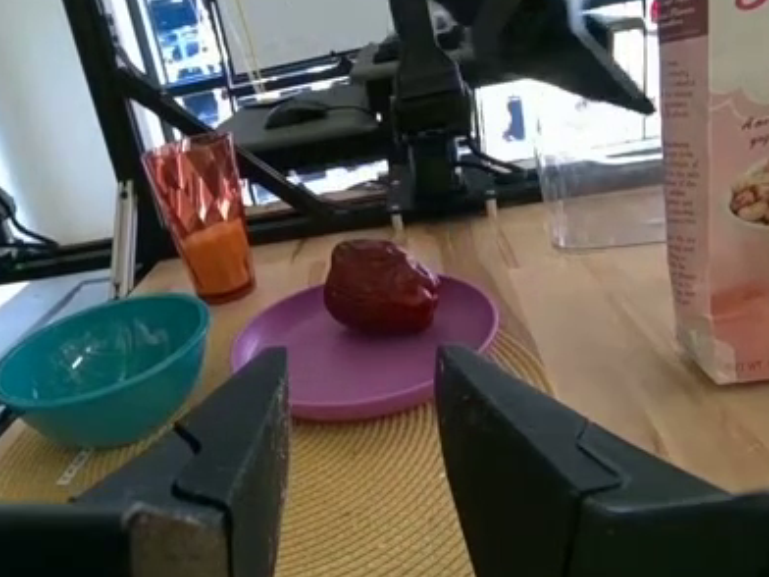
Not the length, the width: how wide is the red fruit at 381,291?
roughly 8.0 centimetres

